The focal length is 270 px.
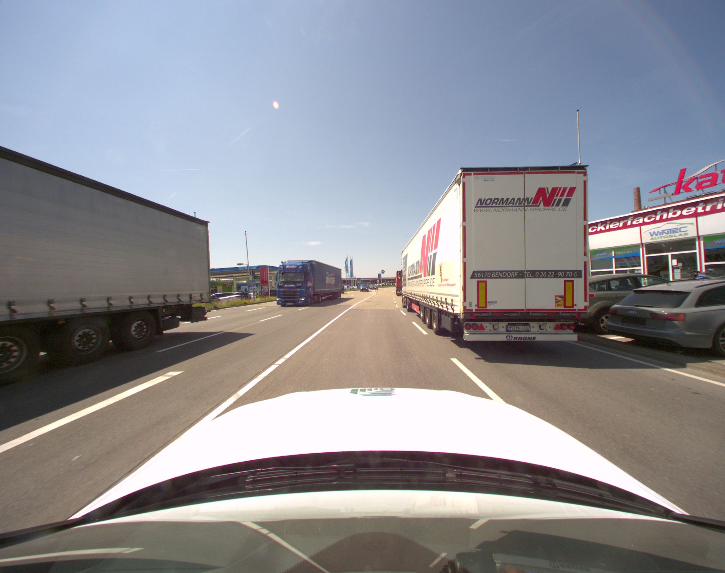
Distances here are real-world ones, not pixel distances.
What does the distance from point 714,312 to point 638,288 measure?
1318 millimetres

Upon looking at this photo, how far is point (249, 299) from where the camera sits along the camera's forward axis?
28.1m

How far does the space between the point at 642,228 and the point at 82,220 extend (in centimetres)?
2313

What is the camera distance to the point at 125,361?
20.4 feet

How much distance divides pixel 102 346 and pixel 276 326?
18.1 feet

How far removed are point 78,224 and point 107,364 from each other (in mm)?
2983

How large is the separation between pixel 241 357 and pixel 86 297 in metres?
3.48

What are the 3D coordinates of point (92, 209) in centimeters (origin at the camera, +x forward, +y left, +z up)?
(618, 592, 167)

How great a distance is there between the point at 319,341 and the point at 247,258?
2571 cm

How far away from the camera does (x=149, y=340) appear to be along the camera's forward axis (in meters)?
7.73

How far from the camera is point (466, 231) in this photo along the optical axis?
523 centimetres

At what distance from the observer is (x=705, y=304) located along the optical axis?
533cm

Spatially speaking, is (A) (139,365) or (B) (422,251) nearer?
(A) (139,365)

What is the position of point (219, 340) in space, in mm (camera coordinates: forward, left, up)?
(8406, 4280, -1601)

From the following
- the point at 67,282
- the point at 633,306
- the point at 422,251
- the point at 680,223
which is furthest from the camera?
the point at 680,223

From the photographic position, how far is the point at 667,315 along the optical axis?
5485 millimetres

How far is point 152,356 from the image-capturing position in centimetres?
652

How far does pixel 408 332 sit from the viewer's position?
9.11m

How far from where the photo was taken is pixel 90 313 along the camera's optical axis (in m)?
6.12

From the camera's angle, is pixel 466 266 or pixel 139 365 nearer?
pixel 466 266

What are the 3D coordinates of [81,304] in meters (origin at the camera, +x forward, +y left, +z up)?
(5.94, 5.89, -0.37)

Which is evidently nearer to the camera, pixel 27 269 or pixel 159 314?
pixel 27 269

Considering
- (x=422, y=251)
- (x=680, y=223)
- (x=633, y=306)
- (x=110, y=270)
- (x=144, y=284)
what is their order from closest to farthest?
(x=633, y=306)
(x=110, y=270)
(x=144, y=284)
(x=422, y=251)
(x=680, y=223)
